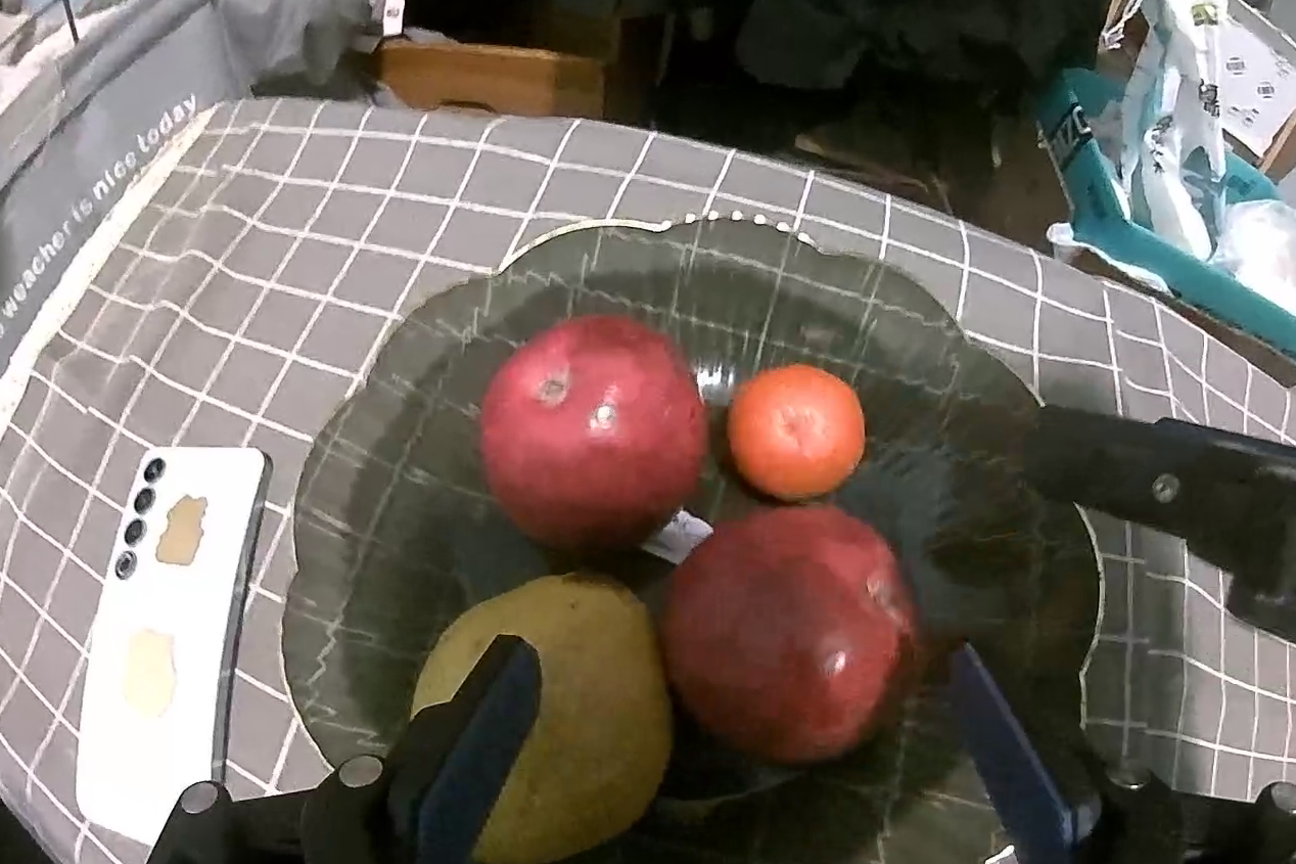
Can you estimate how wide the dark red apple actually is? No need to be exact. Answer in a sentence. To fit around the dark red apple, the fingers should spread 0.06 metres.
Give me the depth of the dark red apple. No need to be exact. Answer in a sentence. The camera sees the dark red apple at a depth of 0.14 metres.
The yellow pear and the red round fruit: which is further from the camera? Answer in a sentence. Seen from the camera, of the yellow pear and the red round fruit the further one is the red round fruit.
